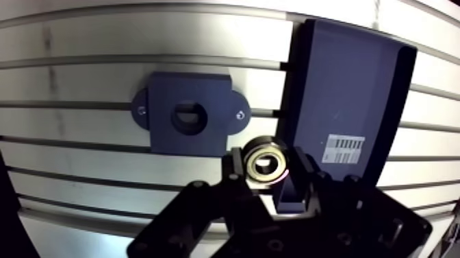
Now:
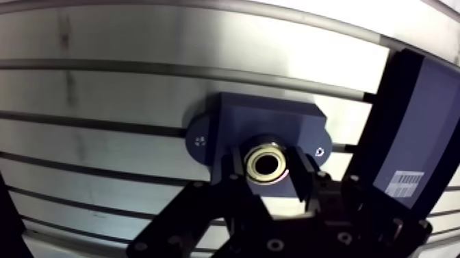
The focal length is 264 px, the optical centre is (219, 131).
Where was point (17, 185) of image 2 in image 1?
[14, 164]
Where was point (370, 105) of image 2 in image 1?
[285, 72]
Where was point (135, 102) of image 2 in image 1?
[96, 85]
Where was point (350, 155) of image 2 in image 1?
[276, 119]
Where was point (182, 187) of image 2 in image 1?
[137, 154]
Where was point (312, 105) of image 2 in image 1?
[227, 76]
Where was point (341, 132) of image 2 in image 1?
[260, 98]
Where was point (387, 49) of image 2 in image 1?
[291, 22]
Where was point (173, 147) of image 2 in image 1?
[124, 118]
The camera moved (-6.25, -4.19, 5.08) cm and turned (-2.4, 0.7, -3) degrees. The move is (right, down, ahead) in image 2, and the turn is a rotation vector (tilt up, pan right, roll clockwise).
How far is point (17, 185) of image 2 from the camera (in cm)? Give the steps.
Match in image 1: (14, 164)
Lens distortion: too large to triangulate
Estimated depth: about 23.1 cm
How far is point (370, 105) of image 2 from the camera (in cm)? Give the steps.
Match in image 1: (285, 72)
Lens distortion: too large to triangulate
Estimated depth: about 19.5 cm
